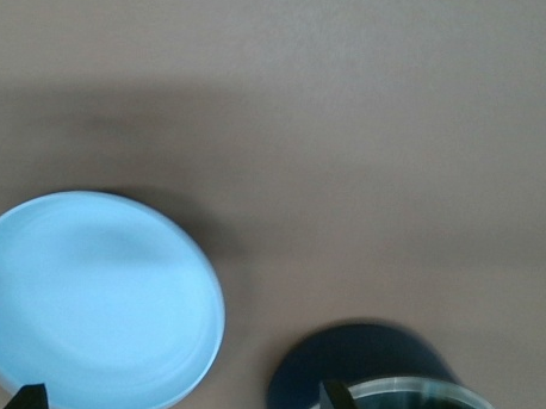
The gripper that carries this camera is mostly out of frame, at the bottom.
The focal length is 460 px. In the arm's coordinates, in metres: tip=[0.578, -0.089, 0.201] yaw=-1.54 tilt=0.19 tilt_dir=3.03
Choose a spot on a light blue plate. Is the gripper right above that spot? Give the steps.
Light blue plate: at (90, 305)
Going straight down, the gripper lands at: (205, 222)
Offset right in the picture ~ -0.096 m
Offset up in the picture ~ -0.071 m
Picture right, in the arm's axes = (cos(yaw), sin(yaw)) = (cos(-1.54), sin(-1.54)) = (0.031, -1.000)
Picture up, in the arm's axes = (-sin(yaw), cos(yaw)) = (1.000, 0.031)
Move = offset right * picture right + offset up * picture up = -0.096 * (0.031, -1.000) + (-0.071) * (1.000, 0.031) = (-0.074, 0.094) m
Target = tip + move = (0.578, -0.089) + (-0.074, 0.094) = (0.504, 0.005) m
Length of the move = sqrt((-0.074)**2 + 0.094**2) = 0.120 m
Lined up (within 0.02 m)? 0.120 >= 0.02, so no
